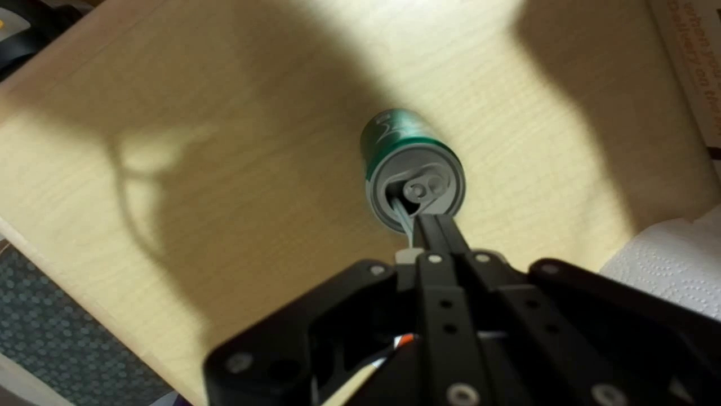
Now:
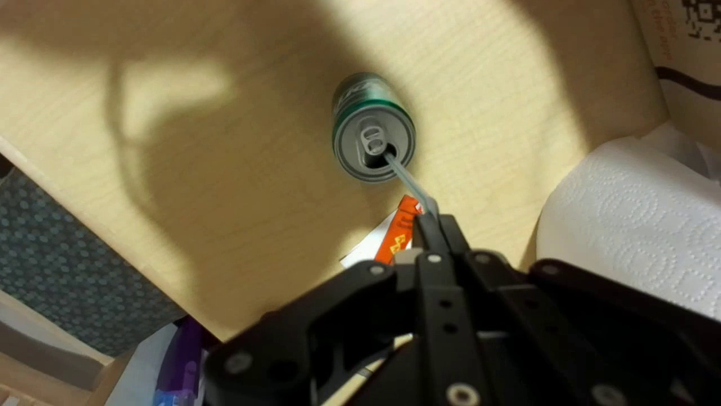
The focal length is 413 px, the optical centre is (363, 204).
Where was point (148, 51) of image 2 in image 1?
[161, 131]
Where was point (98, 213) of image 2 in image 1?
[98, 296]
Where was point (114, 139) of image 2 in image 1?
[120, 220]
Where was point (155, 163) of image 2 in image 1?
[162, 245]
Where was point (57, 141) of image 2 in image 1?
[60, 223]
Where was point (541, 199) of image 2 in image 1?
hidden
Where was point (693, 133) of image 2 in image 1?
out of view
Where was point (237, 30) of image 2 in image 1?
[254, 110]
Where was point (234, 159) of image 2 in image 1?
[246, 241]
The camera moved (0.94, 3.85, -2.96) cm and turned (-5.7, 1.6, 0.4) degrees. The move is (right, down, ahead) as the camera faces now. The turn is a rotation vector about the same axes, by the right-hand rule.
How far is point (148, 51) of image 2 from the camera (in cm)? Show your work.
Same point in image 1: (161, 131)
Lens distortion: small
With the camera's turn undone = (161, 131) rotated by (5.7, -1.6, -0.4) degrees = (141, 88)
Parallax in y = 88 − 51 = 37 px
Pixels from centre = 88 − 204 = -116 px
Depth = (focal length × move down − pixels from centre × move ahead) ÷ parallax = (413 × 3.85 − (-116) × (-2.96)) ÷ 37 = (1590.05 − 343.36) ÷ 37 = 1246.69 ÷ 37 = 33.7 cm
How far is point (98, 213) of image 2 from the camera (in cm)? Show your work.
Same point in image 1: (98, 296)
Lens distortion: small
With the camera's turn undone = (98, 296) rotated by (5.7, -1.6, -0.4) degrees = (87, 257)
Parallax in y = 257 − 213 = 44 px
Pixels from centre = 257 − 204 = 53 px
Depth = (focal length × move down − pixels from centre × move ahead) ÷ parallax = (413 × 3.85 − 53 × (-2.96)) ÷ 44 = (1590.05 − (-156.88)) ÷ 44 = 1746.93 ÷ 44 = 39.7 cm
